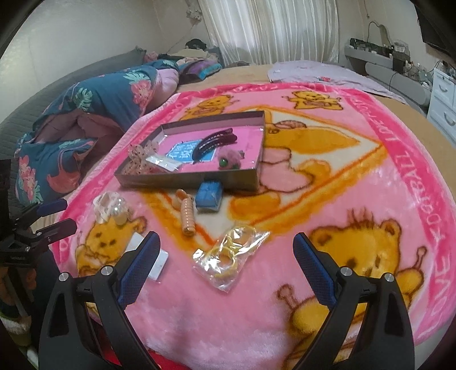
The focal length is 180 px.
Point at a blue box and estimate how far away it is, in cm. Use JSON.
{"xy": [208, 199], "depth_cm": 23.3}
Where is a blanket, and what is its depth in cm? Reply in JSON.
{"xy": [347, 176], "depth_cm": 23.5}
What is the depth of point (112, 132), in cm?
59.2
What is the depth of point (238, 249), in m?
0.178
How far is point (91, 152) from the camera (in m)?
0.573
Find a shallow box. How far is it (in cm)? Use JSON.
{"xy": [176, 139], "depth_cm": 45.4}
